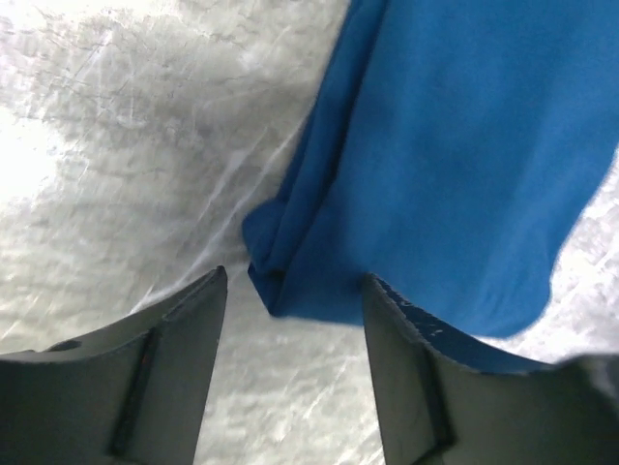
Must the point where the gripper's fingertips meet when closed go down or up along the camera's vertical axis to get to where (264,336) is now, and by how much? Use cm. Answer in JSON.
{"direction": "down", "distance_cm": 3.6}

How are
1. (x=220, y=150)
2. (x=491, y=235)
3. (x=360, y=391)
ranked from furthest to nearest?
1. (x=360, y=391)
2. (x=491, y=235)
3. (x=220, y=150)

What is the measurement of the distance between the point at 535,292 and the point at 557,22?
5.69 inches

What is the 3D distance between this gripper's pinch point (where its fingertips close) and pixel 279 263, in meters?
0.008

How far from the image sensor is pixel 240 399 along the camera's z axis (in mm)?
212

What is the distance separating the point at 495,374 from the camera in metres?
0.042

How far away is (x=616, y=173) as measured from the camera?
0.277 meters

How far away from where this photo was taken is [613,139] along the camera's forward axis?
19.9 cm

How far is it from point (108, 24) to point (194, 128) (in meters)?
0.041

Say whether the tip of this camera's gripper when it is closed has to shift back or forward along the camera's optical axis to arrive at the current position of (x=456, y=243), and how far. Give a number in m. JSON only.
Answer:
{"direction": "forward", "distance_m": 0.025}

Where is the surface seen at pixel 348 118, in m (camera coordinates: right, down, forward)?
(0.016, -0.044, 0.145)

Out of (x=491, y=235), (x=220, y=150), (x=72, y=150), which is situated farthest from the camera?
(x=491, y=235)

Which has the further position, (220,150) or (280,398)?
(280,398)

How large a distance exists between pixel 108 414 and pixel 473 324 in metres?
0.192

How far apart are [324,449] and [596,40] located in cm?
28.4

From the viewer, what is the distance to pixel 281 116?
0.512 ft

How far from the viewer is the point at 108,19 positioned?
0.393ft

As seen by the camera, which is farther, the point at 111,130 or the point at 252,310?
the point at 252,310

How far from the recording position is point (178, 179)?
5.87 inches

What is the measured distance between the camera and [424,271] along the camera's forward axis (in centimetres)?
17.1

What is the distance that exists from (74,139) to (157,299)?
0.240 ft

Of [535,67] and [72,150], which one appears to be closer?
[72,150]

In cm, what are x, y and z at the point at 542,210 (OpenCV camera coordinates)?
(12.5, -1.3, 20.0)

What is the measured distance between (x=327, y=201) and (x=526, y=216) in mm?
114

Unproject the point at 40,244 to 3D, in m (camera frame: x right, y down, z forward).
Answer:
(-0.099, 0.004, 0.138)

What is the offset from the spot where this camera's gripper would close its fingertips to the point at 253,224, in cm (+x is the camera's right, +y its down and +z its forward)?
(-1.8, -2.2, 1.5)

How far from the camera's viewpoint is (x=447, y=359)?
0.221ft
